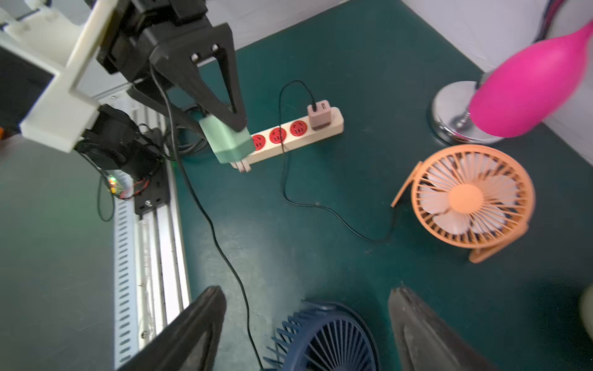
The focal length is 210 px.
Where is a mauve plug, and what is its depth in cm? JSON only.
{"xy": [318, 117], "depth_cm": 39.5}
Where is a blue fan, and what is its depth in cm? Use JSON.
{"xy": [323, 340], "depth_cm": 23.8}
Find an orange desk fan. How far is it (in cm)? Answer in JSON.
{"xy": [471, 196], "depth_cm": 28.1}
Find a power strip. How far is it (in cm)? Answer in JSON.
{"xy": [336, 122], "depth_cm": 43.0}
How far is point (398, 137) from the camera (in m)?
0.442
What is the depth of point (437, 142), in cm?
42.7
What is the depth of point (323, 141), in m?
0.458
